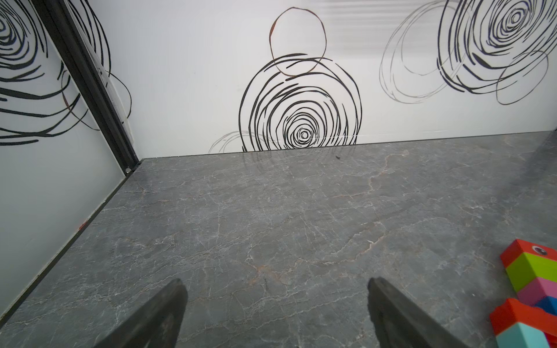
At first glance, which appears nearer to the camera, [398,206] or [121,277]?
[121,277]

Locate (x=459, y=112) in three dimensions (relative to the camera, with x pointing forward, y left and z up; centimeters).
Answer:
(51.7, -48.8, 15.7)

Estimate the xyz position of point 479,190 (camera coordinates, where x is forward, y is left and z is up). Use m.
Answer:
(0.344, -0.359, -0.025)

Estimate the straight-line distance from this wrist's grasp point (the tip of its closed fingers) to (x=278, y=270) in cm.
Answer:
15.1

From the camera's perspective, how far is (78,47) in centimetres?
35.5

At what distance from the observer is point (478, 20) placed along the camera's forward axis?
42.2cm

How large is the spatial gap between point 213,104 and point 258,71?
4.89 inches

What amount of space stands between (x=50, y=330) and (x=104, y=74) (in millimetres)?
423

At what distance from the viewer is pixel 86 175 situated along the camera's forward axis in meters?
0.374

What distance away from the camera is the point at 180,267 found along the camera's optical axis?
240mm

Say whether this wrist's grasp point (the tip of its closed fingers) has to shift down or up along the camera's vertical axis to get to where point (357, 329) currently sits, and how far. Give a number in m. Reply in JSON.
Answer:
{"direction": "down", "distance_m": 0.088}

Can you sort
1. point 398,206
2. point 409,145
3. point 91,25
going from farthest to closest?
point 409,145 → point 91,25 → point 398,206

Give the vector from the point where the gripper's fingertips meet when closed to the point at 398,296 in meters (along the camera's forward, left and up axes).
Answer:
(-0.018, -0.048, 0.006)

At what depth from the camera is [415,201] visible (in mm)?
323

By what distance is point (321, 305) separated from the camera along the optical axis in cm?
20.4

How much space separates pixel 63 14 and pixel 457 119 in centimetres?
88.5

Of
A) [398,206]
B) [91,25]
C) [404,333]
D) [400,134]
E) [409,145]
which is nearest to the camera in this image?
[404,333]

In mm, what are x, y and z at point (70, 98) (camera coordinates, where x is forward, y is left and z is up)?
(355, 378, 132)

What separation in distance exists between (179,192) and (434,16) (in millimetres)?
620

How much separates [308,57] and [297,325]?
1.483ft

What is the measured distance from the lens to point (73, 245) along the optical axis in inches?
10.57

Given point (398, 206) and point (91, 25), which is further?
point (91, 25)

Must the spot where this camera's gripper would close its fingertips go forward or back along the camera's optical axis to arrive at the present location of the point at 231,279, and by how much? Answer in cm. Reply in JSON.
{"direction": "forward", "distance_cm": 13.2}

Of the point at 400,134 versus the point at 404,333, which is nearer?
the point at 404,333

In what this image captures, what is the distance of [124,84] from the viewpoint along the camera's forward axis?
0.416m

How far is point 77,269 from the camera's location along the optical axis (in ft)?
0.791

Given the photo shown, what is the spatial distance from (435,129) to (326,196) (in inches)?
16.87
